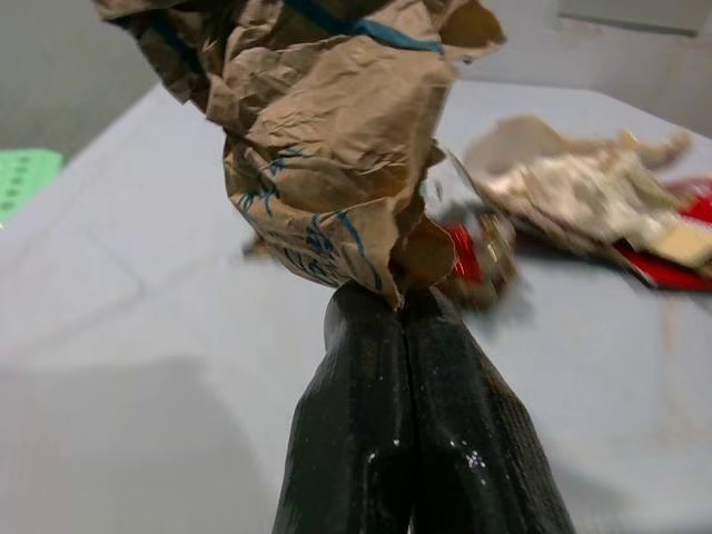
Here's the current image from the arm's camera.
What is the distance between the camera and the point at (691, 261) in cm? Roughly is fine. Digits only.
27
What distance separates the point at (605, 356) from the crumpled brown paper wad @ (322, 135) in cm? Roughly is fine. Digits only.
18
What is the distance between the camera and the point at (605, 356) in cm? Roughly is fine. Digits only.
21
Looking at this photo, what's the depth of the crumpled brown paper wad @ (322, 135) in cm? Roughly is fine. Digits only.
9
Is the point at (100, 427) less than 7 cm from the camera? Answer yes or no.
no
